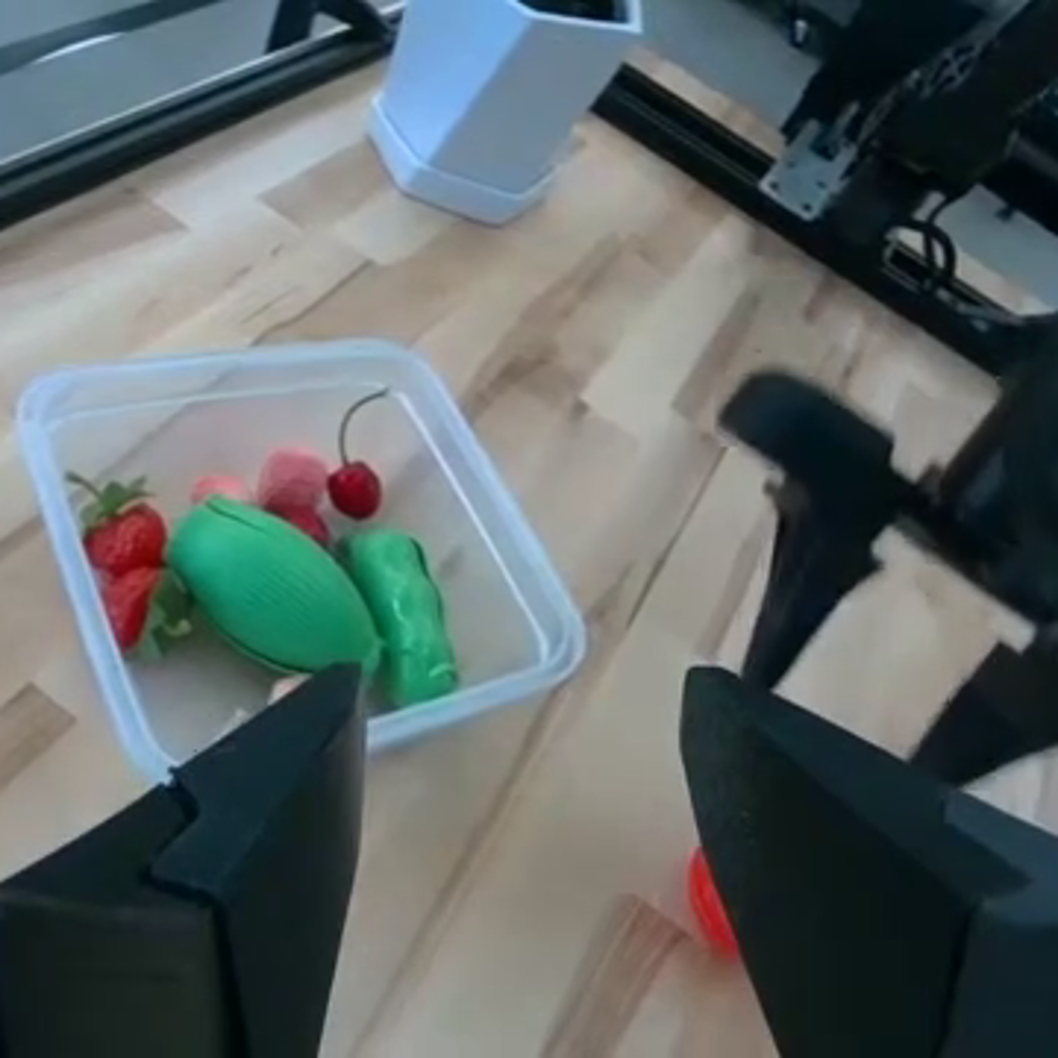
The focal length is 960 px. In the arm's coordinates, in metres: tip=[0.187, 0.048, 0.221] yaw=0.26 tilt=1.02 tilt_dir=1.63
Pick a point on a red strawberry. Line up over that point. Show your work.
Red strawberry: pixel (127, 533)
Where the gripper would land: (224, 1049)
Error right in the image ≈ -0.064 m
Error up in the image ≈ 0.170 m
Image right, in the arm's axes = (cos(yaw), sin(yaw)) = (cos(0.26), sin(0.26)) = (0.966, 0.257)
Image up, in the arm's axes = (-sin(yaw), cos(yaw)) = (-0.257, 0.966)
Move = error right × image right + error up × image up = -0.064 × (0.966, 0.257) + 0.170 × (-0.257, 0.966) = (-0.106, 0.148) m
New position = tip + move = (0.187, 0.048) + (-0.106, 0.148) = (0.081, 0.196) m
Length of the move = √((-0.106)² + 0.148²) = 0.182 m
Already lined up (within 0.02 m)? 0.182 ≥ 0.02, so no
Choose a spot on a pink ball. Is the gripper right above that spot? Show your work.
Pink ball: pixel (292, 486)
Where the gripper would land: (224, 1049)
Error right in the image ≈ -0.005 m (measured in the arm's xy plane; from this camera angle, the point appears right of the landing spot)
Error up in the image ≈ 0.208 m
Image right, in the arm's axes = (cos(yaw), sin(yaw)) = (cos(0.26), sin(0.26)) = (0.966, 0.257)
Image up, in the arm's axes = (-sin(yaw), cos(yaw)) = (-0.257, 0.966)
Move = error right × image right + error up × image up = -0.005 × (0.966, 0.257) + 0.208 × (-0.257, 0.966) = (-0.058, 0.200) m
New position = tip + move = (0.187, 0.048) + (-0.058, 0.200) = (0.129, 0.248) m
Length of the move = √((-0.058)² + 0.200²) = 0.208 m
Lined up (within 0.02 m)? 0.208 ≥ 0.02, so no
